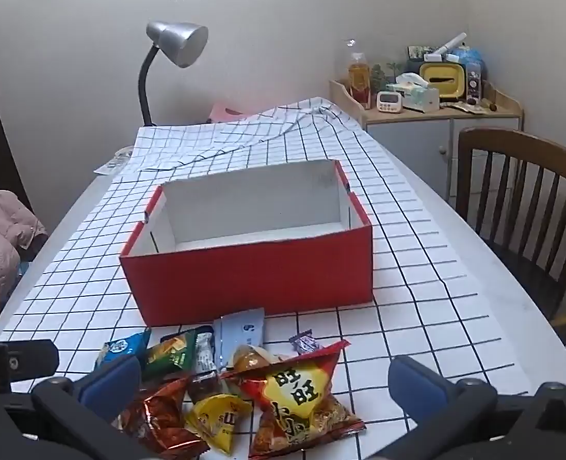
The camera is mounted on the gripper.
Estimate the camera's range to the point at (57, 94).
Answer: 1204 mm
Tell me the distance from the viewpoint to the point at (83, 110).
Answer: 1244 mm
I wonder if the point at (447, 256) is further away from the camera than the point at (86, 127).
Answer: no
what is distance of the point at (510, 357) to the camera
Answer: 388 mm
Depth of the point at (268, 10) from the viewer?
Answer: 1195 mm
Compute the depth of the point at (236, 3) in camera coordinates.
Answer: 1174 mm
